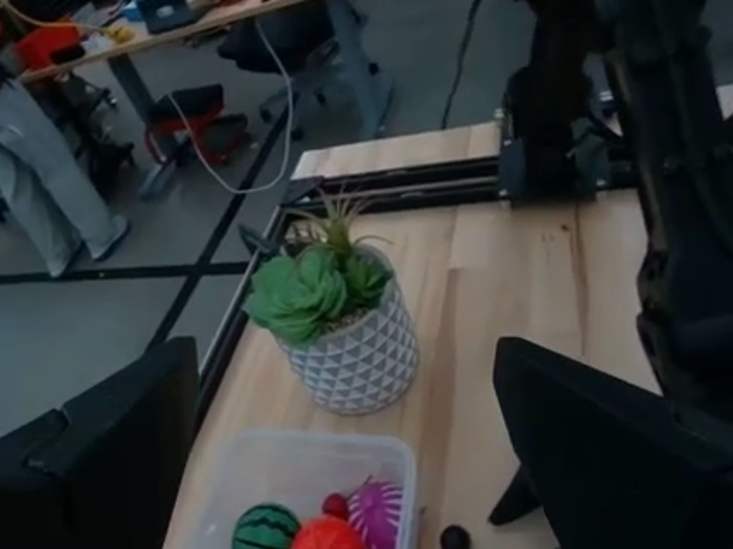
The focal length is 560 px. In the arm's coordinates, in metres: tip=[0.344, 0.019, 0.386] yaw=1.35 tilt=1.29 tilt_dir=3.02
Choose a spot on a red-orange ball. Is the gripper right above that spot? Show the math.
Red-orange ball: pixel (327, 548)
Going straight down, the gripper lands: below the image
Error right in the image ≈ -0.097 m
Error up in the image ≈ 0.131 m
Image right, in the arm's axes = (cos(yaw), sin(yaw)) = (cos(1.35), sin(1.35)) = (0.219, 0.976)
Image up, in the arm's axes = (-sin(yaw), cos(yaw)) = (-0.976, 0.219)
Move = error right × image right + error up × image up = -0.097 × (0.219, 0.976) + 0.131 × (-0.976, 0.219) = (-0.149, -0.066) m
New position = tip + move = (0.344, 0.019) + (-0.149, -0.066) = (0.195, -0.047) m
Length of the move = √((-0.149)² + (-0.066)²) = 0.163 m
Lined up (within 0.02 m)? 0.163 ≥ 0.02, so no
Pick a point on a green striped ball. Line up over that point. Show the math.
Green striped ball: pixel (267, 527)
Going straight down, the gripper lands: below the image
Error right in the image ≈ -0.148 m
Error up in the image ≈ 0.158 m
Image right, in the arm's axes = (cos(yaw), sin(yaw)) = (cos(1.35), sin(1.35)) = (0.219, 0.976)
Image up, in the arm's axes = (-sin(yaw), cos(yaw)) = (-0.976, 0.219)
Move = error right × image right + error up × image up = -0.148 × (0.219, 0.976) + 0.158 × (-0.976, 0.219) = (-0.187, -0.110) m
New position = tip + move = (0.344, 0.019) + (-0.187, -0.110) = (0.157, -0.091) m
Length of the move = √((-0.187)² + (-0.110)²) = 0.217 m
Lined up to begin with (within 0.02 m)? 0.217 ≥ 0.02, so no
